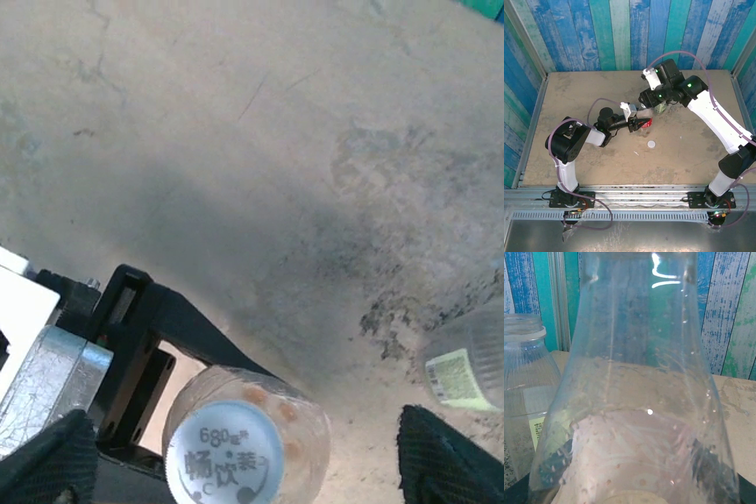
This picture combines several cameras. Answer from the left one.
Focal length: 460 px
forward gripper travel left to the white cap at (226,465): 0.7 centimeters
